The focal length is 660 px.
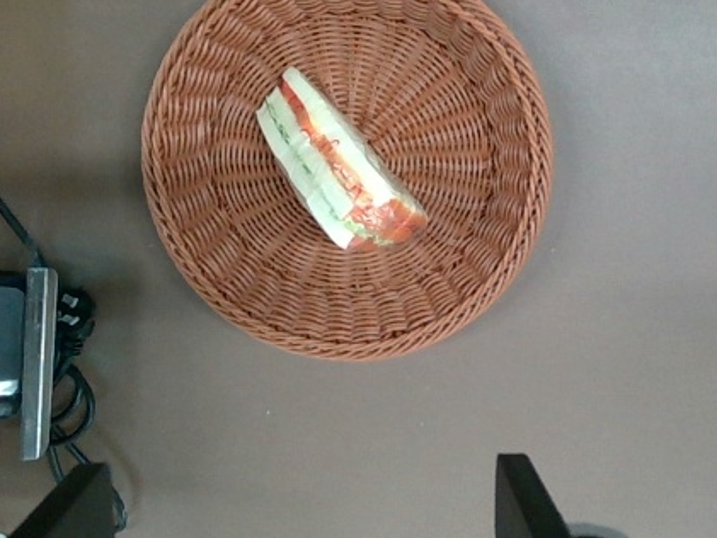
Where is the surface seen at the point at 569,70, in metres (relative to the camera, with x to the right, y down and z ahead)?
(0.163, -0.153, 0.490)

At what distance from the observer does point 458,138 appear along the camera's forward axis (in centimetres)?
49.5

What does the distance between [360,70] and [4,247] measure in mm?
333

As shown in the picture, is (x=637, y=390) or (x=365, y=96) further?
(x=637, y=390)

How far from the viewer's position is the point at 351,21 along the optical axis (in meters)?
0.48

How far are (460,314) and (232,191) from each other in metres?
0.20

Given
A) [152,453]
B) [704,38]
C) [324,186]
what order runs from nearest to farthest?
[324,186]
[704,38]
[152,453]

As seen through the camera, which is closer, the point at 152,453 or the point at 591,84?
the point at 591,84

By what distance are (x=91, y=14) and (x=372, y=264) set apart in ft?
0.95

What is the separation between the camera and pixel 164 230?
0.49 meters

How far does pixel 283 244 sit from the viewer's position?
1.744 feet

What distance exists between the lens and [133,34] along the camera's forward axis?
512 millimetres

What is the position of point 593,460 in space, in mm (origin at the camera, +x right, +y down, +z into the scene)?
(208, 169, 579)

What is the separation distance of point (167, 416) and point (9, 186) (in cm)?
23.4

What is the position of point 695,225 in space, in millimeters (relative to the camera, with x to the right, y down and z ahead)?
(273, -35, 514)

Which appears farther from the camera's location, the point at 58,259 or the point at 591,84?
the point at 58,259

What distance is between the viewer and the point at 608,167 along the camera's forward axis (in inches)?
19.99

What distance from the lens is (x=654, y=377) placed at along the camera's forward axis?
553 millimetres

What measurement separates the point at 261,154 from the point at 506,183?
189 mm

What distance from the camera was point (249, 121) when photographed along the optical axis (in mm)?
507

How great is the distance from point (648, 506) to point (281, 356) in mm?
353

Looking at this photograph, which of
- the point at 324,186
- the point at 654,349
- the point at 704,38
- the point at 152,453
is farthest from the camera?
the point at 152,453

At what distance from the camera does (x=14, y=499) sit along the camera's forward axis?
2.085ft
